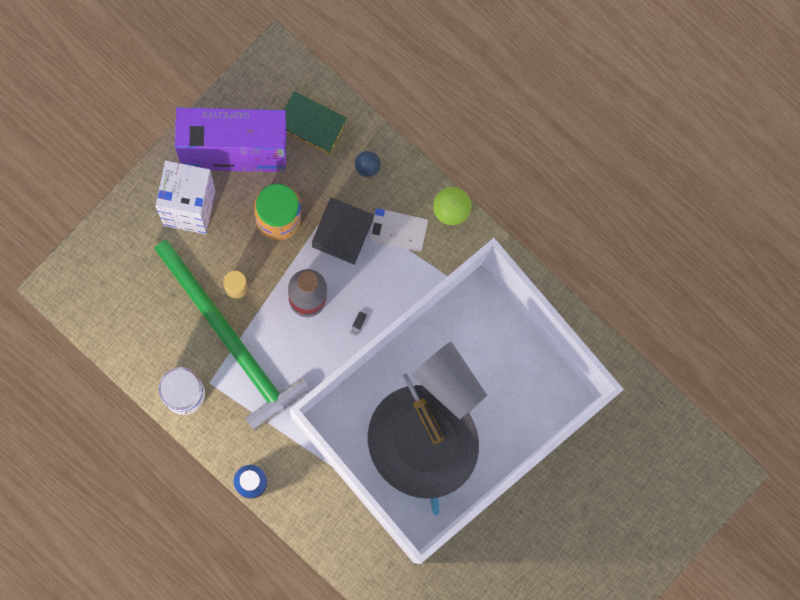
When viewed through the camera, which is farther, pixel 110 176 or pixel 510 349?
pixel 110 176

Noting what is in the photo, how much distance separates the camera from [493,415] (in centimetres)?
354.2

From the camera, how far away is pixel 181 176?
3.360 meters

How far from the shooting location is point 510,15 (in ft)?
15.063

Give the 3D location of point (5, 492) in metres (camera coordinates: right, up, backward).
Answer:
(-0.786, -0.383, -4.436)

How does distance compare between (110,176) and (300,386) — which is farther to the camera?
(110,176)

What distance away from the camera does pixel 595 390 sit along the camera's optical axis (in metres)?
3.503

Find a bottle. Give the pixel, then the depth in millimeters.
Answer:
(250, 481), 3413 millimeters

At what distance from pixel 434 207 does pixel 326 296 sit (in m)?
0.228

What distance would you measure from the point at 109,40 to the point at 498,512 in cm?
153.4

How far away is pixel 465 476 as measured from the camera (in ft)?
11.191

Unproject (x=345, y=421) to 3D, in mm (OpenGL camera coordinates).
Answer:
(-86, -193, -3531)

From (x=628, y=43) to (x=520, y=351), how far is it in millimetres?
1238

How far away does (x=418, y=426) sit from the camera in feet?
11.255

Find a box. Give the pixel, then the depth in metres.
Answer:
(185, 197), 3.357 metres

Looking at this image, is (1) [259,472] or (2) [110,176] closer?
(1) [259,472]

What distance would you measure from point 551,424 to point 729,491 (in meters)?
0.303

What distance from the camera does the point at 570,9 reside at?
4.598 meters

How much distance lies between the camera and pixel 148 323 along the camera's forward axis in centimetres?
353.8
